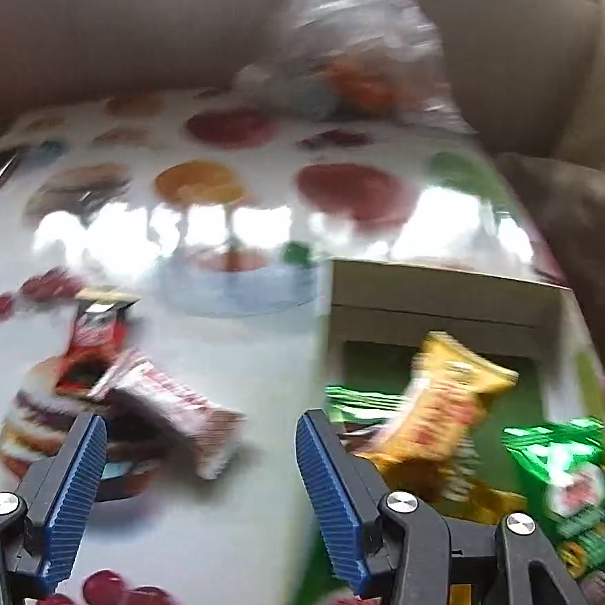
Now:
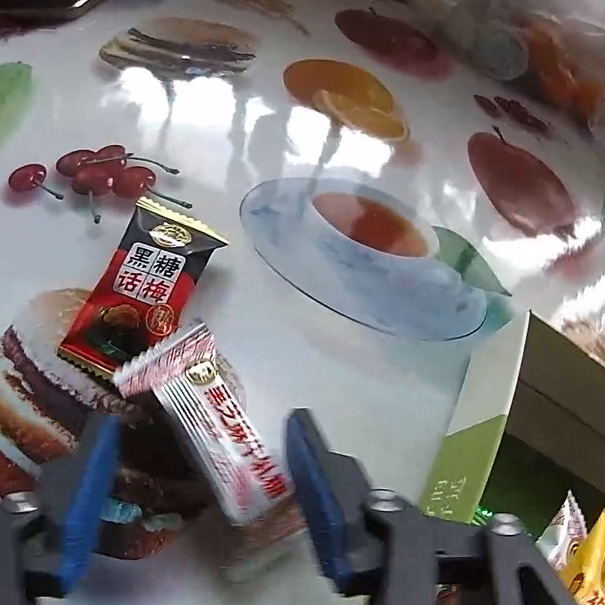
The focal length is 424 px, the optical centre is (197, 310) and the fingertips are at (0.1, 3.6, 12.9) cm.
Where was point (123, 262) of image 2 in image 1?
[78, 328]
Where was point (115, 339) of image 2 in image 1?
[86, 371]
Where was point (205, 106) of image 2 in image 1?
[108, 225]
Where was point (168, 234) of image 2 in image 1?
[102, 304]
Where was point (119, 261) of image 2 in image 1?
[76, 329]
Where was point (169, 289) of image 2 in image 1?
[111, 331]
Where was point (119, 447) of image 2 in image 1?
[106, 432]
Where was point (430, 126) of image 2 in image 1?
[266, 179]
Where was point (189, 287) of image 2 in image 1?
[122, 327]
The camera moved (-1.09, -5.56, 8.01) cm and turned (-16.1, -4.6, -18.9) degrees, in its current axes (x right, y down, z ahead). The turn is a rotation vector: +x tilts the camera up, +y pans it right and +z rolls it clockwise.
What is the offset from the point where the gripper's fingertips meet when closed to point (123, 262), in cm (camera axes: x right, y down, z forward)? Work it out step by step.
Match in image 1: (78, 328)
Lens distortion: small
Without the rotation = (78, 328) rotated by (16.1, 4.6, 18.9) degrees = (130, 174)
Disparity in y = 174 - 262 = -88 px
Pixels from centre = 174 - 310 = -136 px
Depth = (focal length * move down - pixels from centre * move ahead) / disparity = (424 * (-5.56) - (-136) * 8.01) / (-88) = (-2357.44 - (-1089.36)) / (-88) = -1268.08 / (-88) = 14.4 cm
Right of the camera = (x - centre x) * depth / focal length = (123 - 197) * 14.4 / 424 = -2.5 cm
Down from the camera = (y - centre y) * depth / focal length = (262 - 310) * 14.4 / 424 = -1.6 cm
Offset = (right, down, depth) - fingertips = (-2.5, -1.6, 14.4) - (0.1, 3.6, 12.9) = (-2.6, -5.2, 1.5) cm
Between the fingers? no
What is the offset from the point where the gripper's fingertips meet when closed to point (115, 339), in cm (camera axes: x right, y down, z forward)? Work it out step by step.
Match in image 1: (86, 371)
Lens distortion: small
Without the rotation = (86, 371) rotated by (16.1, 4.6, 18.9) degrees = (126, 220)
Disparity in y = 220 - 339 = -119 px
Pixels from centre = 220 - 310 = -90 px
Depth = (focal length * move down - pixels from centre * move ahead) / disparity = (424 * (-5.56) - (-90) * 8.01) / (-119) = (-2357.44 - (-720.9)) / (-119) = -1636.54 / (-119) = 13.8 cm
Right of the camera = (x - centre x) * depth / focal length = (115 - 197) * 13.8 / 424 = -2.7 cm
Down from the camera = (y - centre y) * depth / focal length = (339 - 310) * 13.8 / 424 = 0.9 cm
Offset = (right, down, depth) - fingertips = (-2.7, 0.9, 13.8) - (0.1, 3.6, 12.9) = (-2.8, -2.7, 0.9) cm
Between the fingers? no
